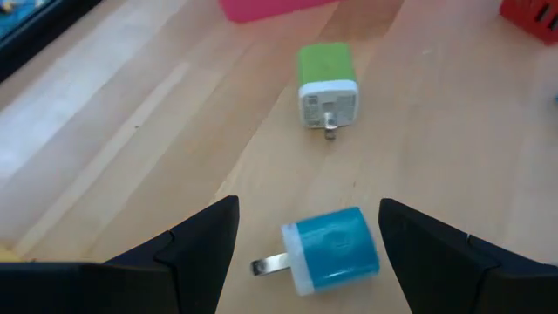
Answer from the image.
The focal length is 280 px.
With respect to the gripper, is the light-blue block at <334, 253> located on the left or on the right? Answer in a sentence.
It's right for the light-blue block at <334, 253>.
